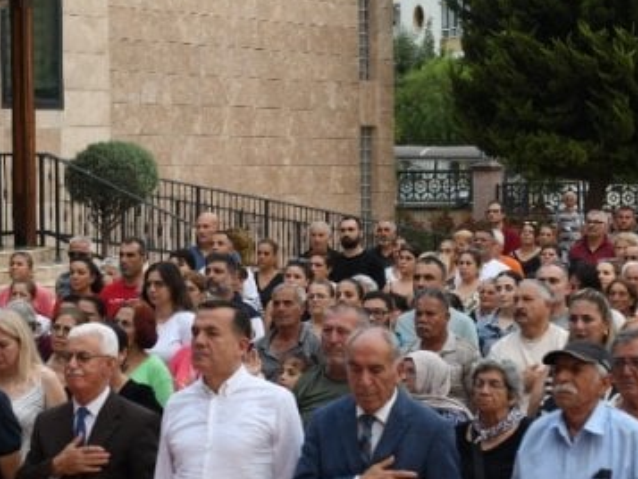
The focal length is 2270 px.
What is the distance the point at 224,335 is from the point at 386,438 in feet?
2.39

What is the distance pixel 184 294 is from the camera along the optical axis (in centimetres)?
1223

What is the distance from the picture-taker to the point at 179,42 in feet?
93.2

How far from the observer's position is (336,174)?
31.8 m

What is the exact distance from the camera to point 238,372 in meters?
8.14

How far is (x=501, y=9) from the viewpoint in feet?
114

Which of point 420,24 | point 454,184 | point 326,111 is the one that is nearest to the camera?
point 326,111

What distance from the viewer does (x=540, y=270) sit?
1358cm

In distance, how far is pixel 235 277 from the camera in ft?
44.2

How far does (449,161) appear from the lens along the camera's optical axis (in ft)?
170

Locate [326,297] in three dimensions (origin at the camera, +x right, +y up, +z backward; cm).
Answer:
(4, -32, -1251)

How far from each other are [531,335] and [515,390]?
1.83 meters

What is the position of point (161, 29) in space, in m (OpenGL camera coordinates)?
(-1.95, 2.60, -28.10)

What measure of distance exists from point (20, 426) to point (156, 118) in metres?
19.3

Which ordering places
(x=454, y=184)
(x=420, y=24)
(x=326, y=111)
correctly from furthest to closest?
(x=420, y=24)
(x=454, y=184)
(x=326, y=111)

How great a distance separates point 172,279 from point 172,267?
0.44ft

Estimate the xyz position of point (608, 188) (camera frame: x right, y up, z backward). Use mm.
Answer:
(4771, 841, -37653)

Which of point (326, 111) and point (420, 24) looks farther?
point (420, 24)

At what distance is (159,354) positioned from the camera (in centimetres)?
1186

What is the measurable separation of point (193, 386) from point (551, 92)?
26.1 meters

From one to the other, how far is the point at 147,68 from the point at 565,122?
8454 mm
